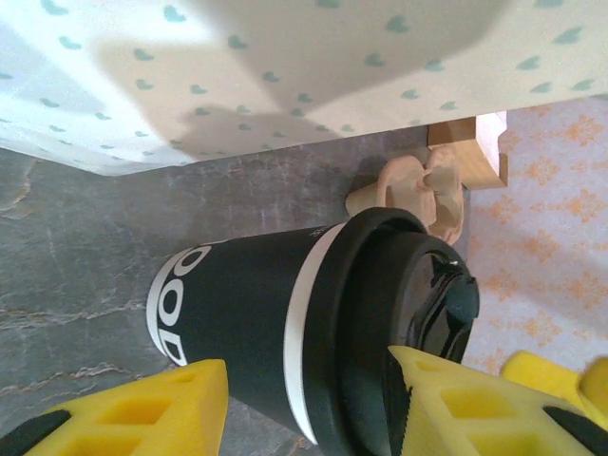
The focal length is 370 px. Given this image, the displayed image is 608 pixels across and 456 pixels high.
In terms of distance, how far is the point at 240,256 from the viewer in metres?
0.138

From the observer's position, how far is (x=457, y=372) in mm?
76

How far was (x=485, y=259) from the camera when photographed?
2.304 feet

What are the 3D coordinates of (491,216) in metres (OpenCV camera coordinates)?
(0.371, -0.025, 0.716)

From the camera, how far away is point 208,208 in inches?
8.05

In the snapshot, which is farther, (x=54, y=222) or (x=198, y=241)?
(x=198, y=241)

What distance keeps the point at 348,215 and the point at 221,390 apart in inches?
9.66

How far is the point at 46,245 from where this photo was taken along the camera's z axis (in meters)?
0.143

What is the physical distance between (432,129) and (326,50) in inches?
17.91

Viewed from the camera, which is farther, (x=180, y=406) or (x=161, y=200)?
(x=161, y=200)

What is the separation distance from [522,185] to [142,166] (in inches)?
29.07

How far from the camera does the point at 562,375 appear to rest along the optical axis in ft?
0.516

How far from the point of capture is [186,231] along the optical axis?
0.193 metres

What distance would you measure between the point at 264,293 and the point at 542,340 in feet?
2.201

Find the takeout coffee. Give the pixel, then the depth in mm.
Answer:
(248, 313), 117 mm

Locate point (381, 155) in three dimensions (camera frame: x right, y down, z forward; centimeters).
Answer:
(8.2, -7.3, 37.1)

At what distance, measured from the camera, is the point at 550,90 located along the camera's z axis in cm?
6.5

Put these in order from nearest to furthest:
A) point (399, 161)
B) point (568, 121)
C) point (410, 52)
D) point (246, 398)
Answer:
point (410, 52) → point (246, 398) → point (399, 161) → point (568, 121)
